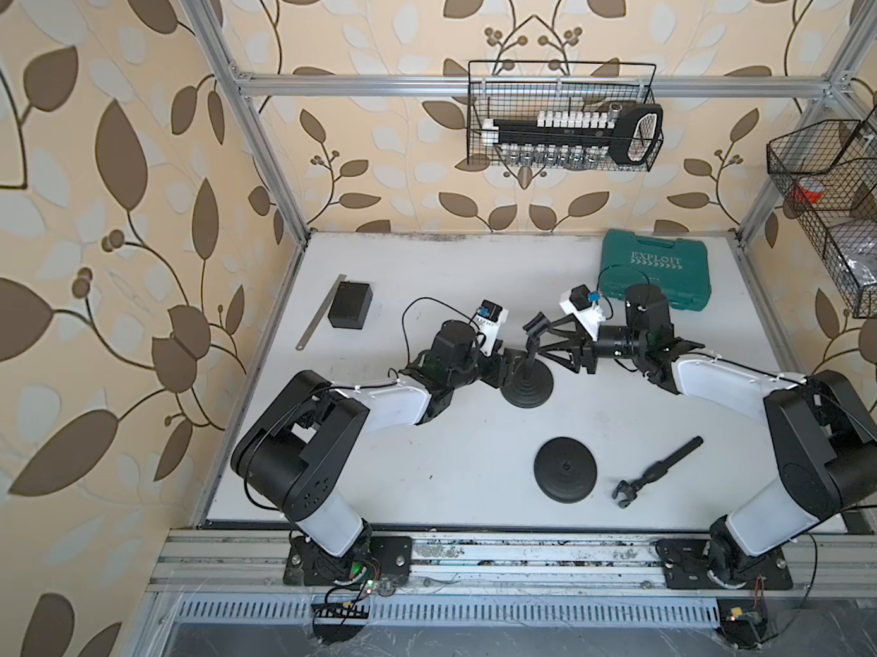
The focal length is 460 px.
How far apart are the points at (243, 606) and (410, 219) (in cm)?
85.7
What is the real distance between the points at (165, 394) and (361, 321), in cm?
38.0
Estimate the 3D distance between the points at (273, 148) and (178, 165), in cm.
29.1
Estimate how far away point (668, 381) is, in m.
0.681
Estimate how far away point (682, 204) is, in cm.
118.9
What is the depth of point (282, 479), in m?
0.454
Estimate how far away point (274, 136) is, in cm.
104.4
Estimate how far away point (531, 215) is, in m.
1.224
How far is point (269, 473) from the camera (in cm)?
46.0
